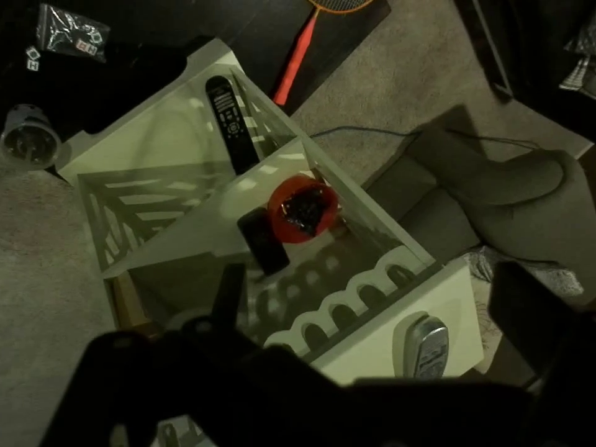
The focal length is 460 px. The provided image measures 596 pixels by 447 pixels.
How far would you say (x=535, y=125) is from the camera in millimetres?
2494

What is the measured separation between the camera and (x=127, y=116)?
909 millimetres

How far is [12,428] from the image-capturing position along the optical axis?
198.9 cm

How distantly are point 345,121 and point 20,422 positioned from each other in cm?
194.0

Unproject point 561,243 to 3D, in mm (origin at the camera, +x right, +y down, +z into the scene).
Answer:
(891, 69, 1565)

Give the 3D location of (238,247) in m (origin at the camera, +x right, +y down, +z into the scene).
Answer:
(-0.102, 0.041, 0.782)

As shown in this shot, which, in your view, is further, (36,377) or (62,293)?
(36,377)

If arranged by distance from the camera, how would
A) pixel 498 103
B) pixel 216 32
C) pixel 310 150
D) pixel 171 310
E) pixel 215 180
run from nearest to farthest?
1. pixel 310 150
2. pixel 171 310
3. pixel 216 32
4. pixel 215 180
5. pixel 498 103

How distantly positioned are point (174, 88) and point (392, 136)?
132.6 centimetres

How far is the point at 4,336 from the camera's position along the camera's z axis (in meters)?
1.68

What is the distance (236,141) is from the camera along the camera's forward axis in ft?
3.22

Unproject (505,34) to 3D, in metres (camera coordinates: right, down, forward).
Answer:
(0.798, -0.730, 1.786)

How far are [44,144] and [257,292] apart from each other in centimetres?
46.0

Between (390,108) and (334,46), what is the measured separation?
880 mm

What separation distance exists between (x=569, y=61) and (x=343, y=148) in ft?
2.87

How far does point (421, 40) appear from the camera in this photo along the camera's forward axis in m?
1.81

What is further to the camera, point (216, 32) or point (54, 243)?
point (54, 243)

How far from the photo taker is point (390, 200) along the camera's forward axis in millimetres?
1863

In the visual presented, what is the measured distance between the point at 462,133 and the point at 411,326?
2.00 m

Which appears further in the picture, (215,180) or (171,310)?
(215,180)

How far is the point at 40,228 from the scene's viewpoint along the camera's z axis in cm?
150.3

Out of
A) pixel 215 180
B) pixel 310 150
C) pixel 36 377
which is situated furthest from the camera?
pixel 36 377

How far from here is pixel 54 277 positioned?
64.53 inches
